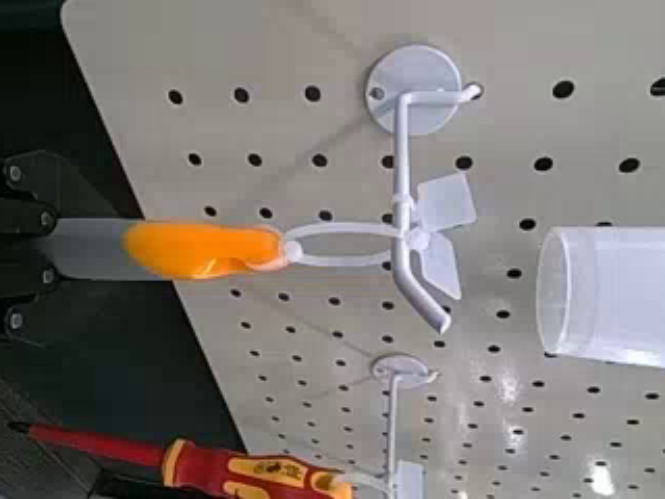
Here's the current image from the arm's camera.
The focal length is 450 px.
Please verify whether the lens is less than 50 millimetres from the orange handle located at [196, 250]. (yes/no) no
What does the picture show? A gripper reaches toward an orange item hanging from a hook on a pegboard, with a screwdriver and a clear plastic cylinder also in view.
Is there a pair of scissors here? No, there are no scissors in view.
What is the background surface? A light-coloured board with holes.
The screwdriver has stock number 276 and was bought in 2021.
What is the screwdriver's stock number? The screwdriver's stock number is 276.
